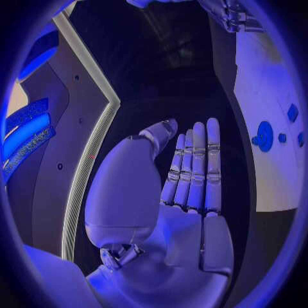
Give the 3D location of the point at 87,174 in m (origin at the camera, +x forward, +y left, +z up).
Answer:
(1.090, 1.052, -0.244)

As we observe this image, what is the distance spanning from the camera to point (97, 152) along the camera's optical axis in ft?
3.983

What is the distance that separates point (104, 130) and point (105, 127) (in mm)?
41

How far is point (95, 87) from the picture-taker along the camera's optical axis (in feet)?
3.937

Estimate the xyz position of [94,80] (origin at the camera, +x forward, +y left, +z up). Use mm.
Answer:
(1173, 1131, 1111)

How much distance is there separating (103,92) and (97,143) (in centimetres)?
83.4

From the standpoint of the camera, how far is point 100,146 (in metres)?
1.255

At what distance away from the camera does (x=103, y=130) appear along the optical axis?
4.288ft

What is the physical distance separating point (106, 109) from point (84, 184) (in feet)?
3.696

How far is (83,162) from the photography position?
3.502 ft

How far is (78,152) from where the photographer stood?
3.354 feet

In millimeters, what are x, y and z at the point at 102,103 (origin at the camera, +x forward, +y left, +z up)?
(1356, 989, 766)

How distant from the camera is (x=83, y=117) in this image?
1066 mm

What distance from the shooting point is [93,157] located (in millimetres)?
1174

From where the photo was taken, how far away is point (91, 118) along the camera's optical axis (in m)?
1.204
